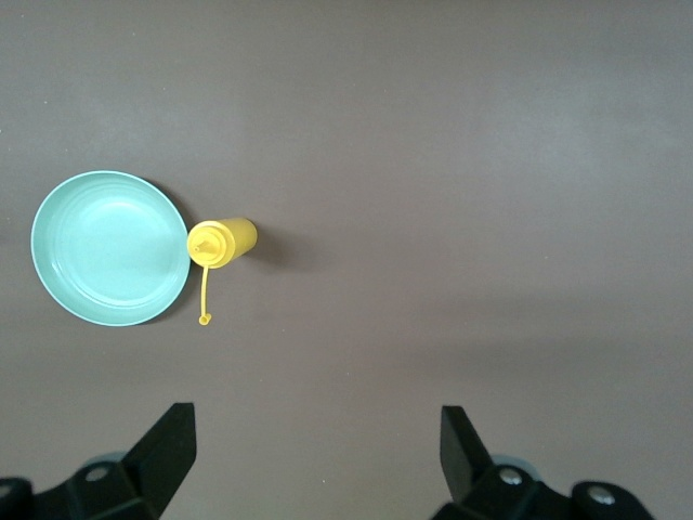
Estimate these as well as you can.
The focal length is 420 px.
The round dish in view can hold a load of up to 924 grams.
(1) The point at column 80, row 186 is how far from the mint-green plate at column 109, row 248?
Solution: approx. 8.4 cm
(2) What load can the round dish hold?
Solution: Up to 924 grams
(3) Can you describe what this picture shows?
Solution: A light turquoise plate and a yellow squeeze bottle sit side by side on a plain grey surface, with two black gripper fingers at the bottom edge.
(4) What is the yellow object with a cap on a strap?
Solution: A squeeze bottle
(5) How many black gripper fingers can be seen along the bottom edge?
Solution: Two
